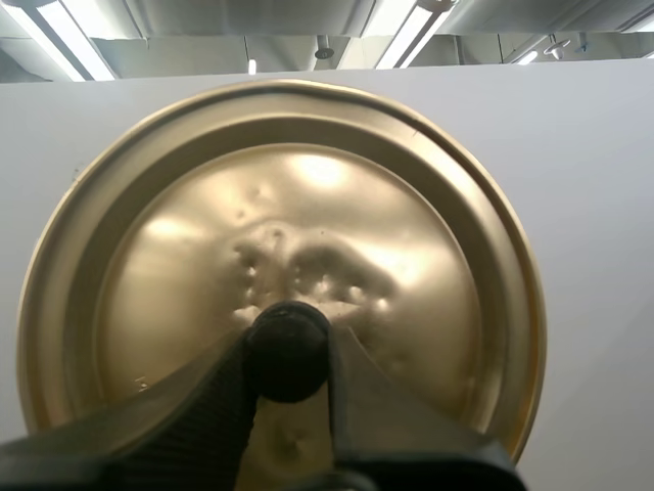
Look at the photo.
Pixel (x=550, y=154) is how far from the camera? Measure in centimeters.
It's roughly 47.7 cm from the lens.

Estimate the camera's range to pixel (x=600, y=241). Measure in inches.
Around 19.2 in.

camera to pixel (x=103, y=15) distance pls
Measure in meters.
It's 2.113 m away.

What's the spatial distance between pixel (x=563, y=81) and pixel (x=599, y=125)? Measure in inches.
My estimate is 2.8 in.

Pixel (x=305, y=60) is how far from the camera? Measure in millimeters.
2866 mm.

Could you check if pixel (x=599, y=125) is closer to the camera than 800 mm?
Yes.

